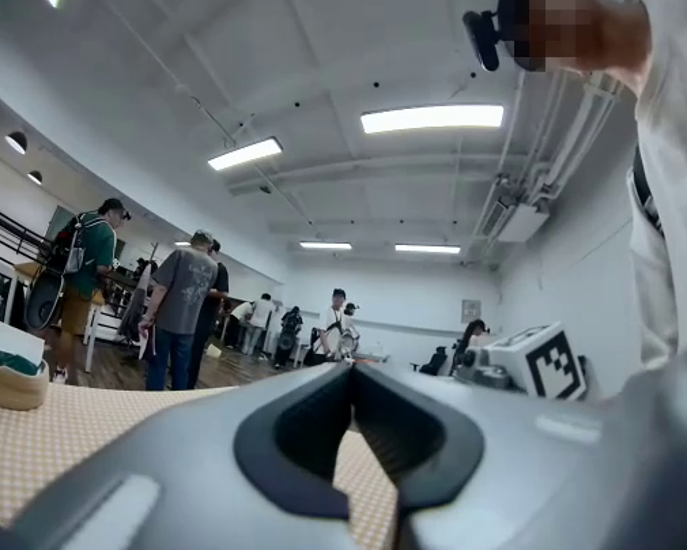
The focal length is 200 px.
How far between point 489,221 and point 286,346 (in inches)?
175.27

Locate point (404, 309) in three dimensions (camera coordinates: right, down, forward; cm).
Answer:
(141.0, 81.3, 461.1)

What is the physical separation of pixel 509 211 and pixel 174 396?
362.1cm

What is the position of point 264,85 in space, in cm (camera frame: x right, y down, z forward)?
(-101.7, -238.7, 189.1)

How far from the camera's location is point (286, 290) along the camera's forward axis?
5429 millimetres

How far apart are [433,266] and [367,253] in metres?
1.61

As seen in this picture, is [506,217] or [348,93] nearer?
[348,93]

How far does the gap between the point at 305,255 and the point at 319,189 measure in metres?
2.33

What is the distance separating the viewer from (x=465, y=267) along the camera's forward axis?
4465 mm

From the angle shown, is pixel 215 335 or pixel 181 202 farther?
pixel 215 335

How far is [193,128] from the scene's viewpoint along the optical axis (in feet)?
8.21

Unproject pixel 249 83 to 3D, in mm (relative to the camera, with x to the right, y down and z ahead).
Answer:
(-1225, -2432, 1865)

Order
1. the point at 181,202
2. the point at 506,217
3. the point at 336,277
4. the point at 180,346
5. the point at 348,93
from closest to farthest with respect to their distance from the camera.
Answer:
the point at 180,346
the point at 348,93
the point at 506,217
the point at 181,202
the point at 336,277

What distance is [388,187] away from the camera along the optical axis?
3.18 m

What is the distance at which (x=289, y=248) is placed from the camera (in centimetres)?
578.2

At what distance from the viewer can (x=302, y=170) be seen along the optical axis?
3.05 m

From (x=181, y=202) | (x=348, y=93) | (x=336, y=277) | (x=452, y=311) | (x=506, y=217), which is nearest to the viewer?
(x=348, y=93)

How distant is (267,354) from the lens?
15.935 ft

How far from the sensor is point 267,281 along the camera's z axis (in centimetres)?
563.9

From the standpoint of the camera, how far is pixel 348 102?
2033mm

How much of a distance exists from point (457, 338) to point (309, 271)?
3.98 metres

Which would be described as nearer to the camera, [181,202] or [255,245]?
[181,202]

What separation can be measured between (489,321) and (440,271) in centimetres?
163.6
